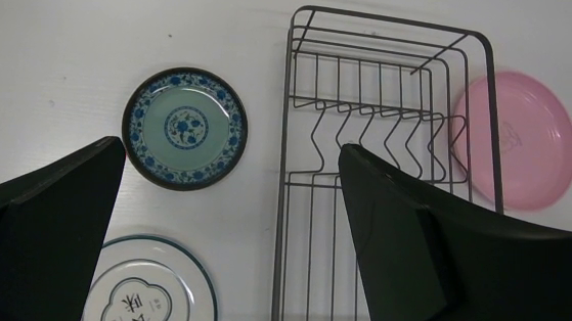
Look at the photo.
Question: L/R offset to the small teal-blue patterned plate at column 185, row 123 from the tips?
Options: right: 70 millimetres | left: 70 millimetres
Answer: left: 70 millimetres

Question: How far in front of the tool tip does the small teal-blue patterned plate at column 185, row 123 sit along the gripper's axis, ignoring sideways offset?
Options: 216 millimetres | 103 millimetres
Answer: 216 millimetres

